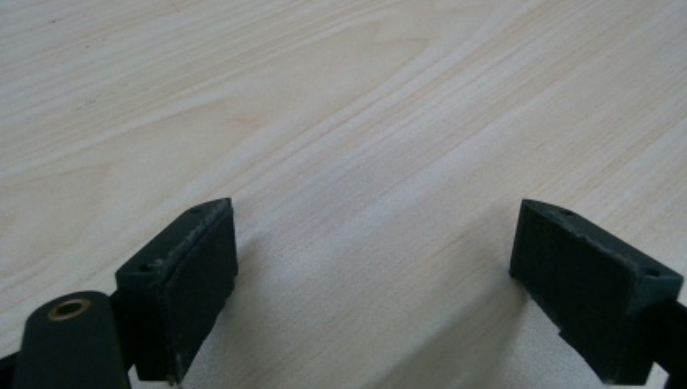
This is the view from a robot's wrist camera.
farther target (pixel (311, 130), pixel (266, 308)): Pixel (311, 130).
pixel (311, 130) to pixel (574, 179) straight line: 97 millimetres.
line length pixel (266, 308) to pixel (222, 123): 73 millimetres.
pixel (222, 123) z-depth: 136 millimetres.
camera range to pixel (640, 102): 140 millimetres.
depth at pixel (311, 206): 121 millimetres.
distance from camera to pixel (574, 179): 125 millimetres.
